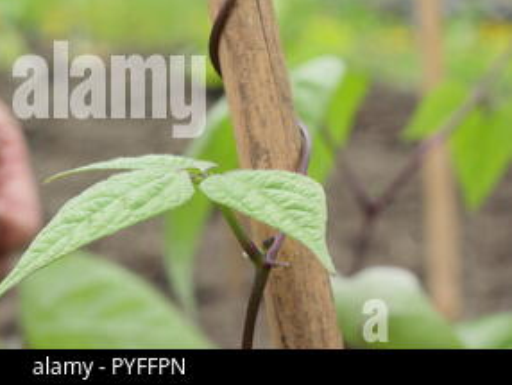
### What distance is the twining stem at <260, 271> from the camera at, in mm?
599

